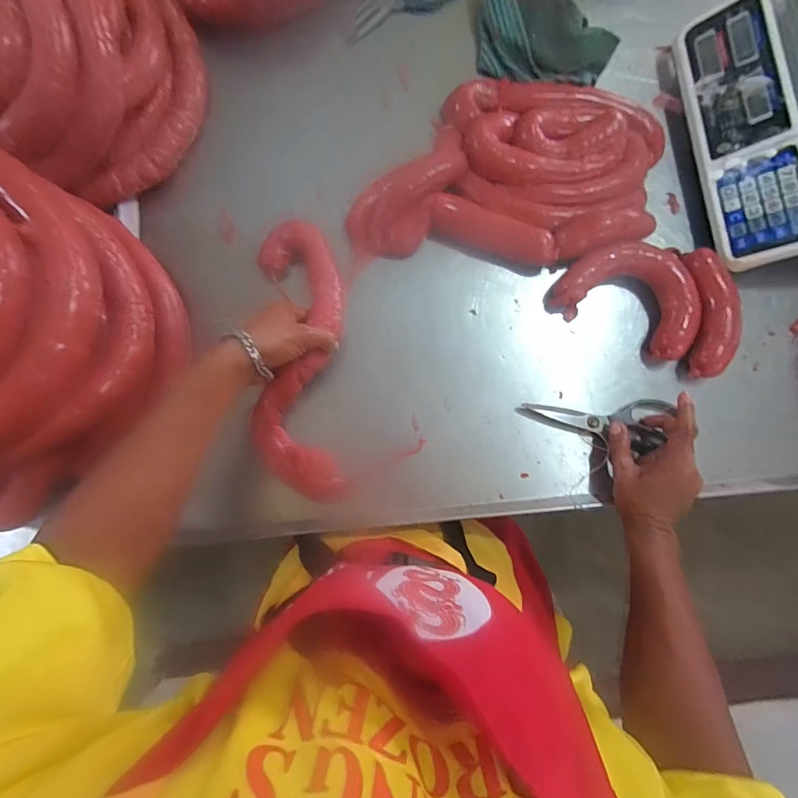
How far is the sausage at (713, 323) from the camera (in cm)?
52.1
